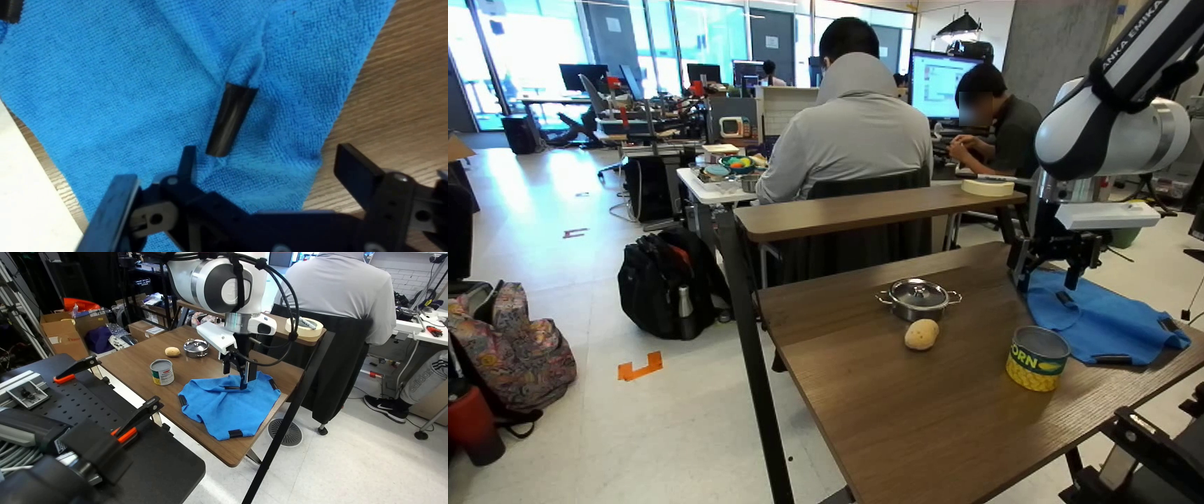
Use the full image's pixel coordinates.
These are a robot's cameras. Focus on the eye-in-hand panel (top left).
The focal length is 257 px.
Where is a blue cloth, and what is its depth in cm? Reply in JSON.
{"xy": [122, 87], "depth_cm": 16.3}
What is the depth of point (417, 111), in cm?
16.2
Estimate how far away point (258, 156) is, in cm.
15.9
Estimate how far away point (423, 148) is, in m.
0.17
